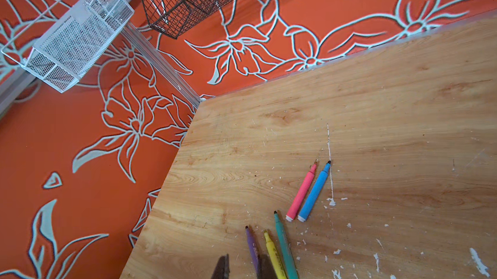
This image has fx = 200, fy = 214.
In image terms, the vertical direction the pink pen at (301, 190) must move to reach the green pen at (286, 250) is down.
The green pen at (286, 250) is, relative to the gripper in this image, on the right.
The correct sideways move for the gripper to line up with the pink pen at (301, 190) is to the right.
